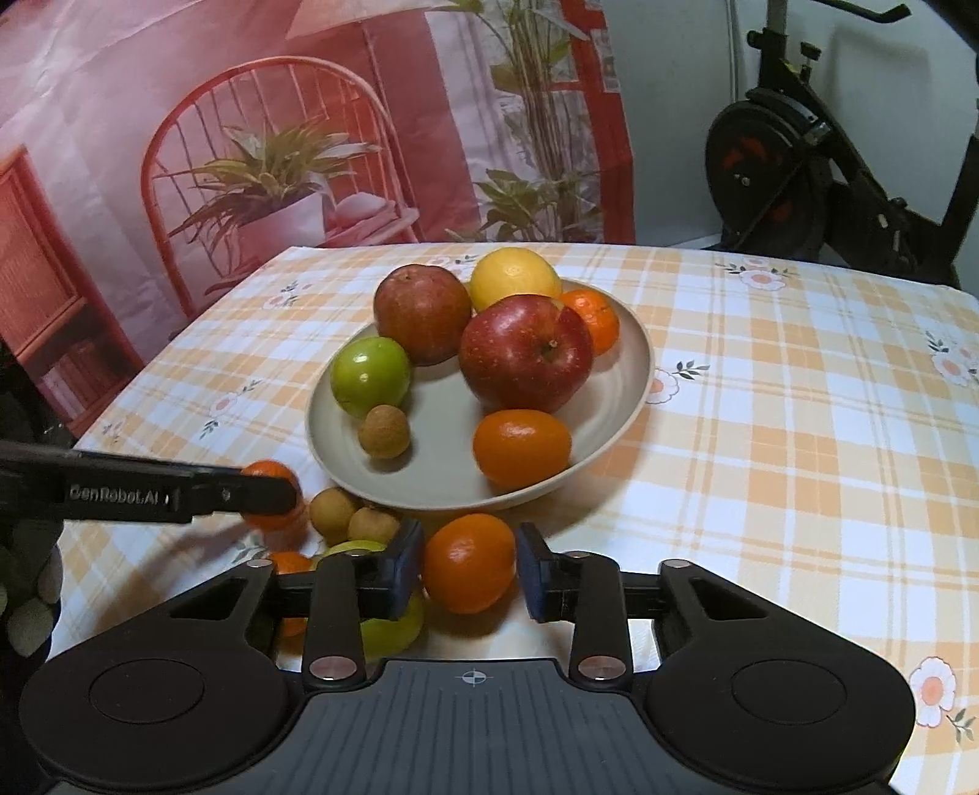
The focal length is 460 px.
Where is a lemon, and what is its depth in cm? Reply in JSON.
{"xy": [508, 271], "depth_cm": 26.0}
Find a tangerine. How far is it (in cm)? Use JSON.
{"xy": [470, 559], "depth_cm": 13.5}
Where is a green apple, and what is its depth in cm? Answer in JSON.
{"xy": [372, 368], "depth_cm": 24.3}
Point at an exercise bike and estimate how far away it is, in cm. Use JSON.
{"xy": [776, 144], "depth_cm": 77.0}
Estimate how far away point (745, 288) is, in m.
0.284
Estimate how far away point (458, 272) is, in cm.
39.8
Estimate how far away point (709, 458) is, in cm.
19.5
